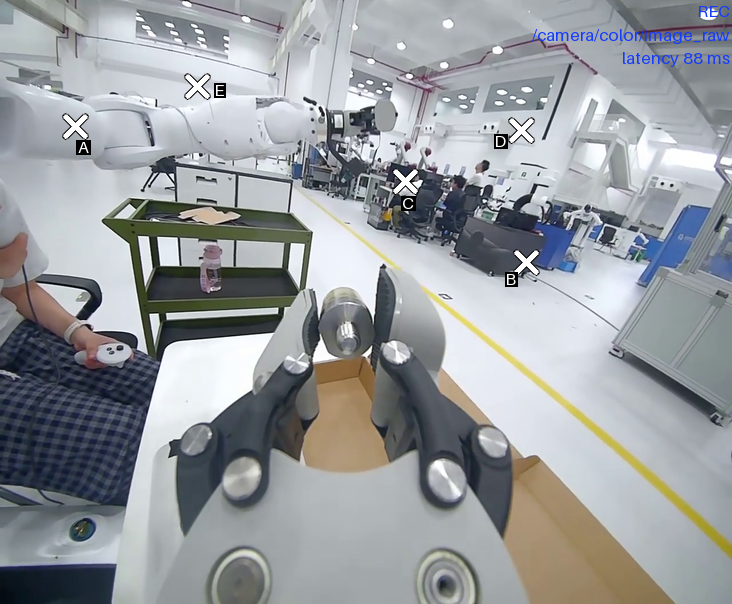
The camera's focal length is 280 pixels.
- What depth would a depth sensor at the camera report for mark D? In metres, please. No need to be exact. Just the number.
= 4.9
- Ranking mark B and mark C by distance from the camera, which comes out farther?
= mark C
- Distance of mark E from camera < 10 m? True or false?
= True
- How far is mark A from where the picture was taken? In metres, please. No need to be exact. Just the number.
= 0.4
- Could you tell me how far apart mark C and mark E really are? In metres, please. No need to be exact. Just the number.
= 5.3
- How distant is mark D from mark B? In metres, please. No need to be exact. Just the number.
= 3.1
